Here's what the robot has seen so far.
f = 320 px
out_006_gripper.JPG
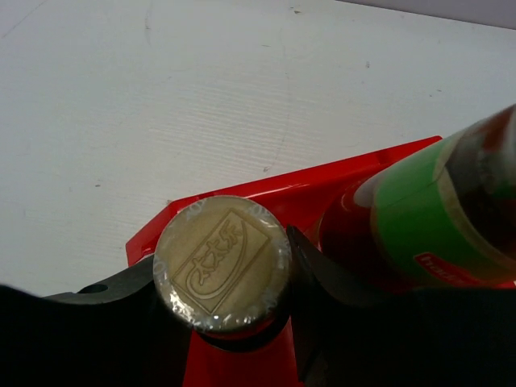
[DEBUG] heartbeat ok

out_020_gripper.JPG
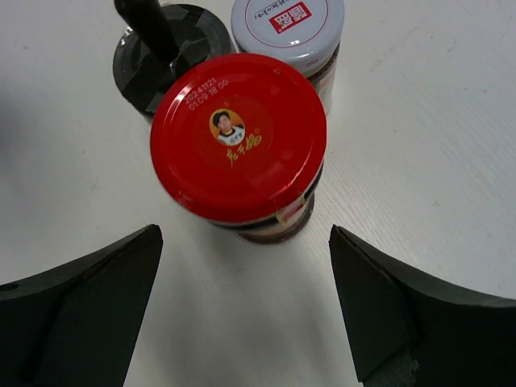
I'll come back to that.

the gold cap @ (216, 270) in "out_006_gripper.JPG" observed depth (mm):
80
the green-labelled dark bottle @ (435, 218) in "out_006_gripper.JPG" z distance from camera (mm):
80
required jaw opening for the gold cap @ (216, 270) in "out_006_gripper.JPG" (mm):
36
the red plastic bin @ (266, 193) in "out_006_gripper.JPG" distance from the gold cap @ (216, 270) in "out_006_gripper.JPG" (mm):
76
